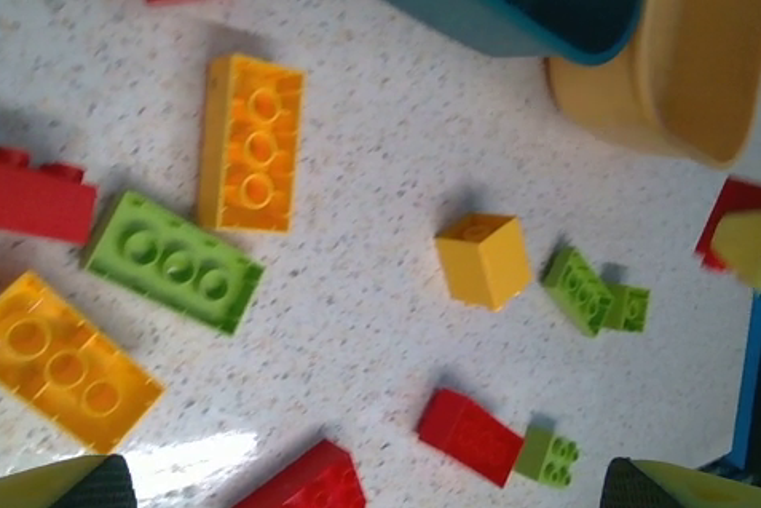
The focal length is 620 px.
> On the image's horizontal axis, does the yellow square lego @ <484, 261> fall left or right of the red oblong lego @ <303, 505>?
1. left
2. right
2
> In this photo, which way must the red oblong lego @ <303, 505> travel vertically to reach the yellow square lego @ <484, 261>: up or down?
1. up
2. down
1
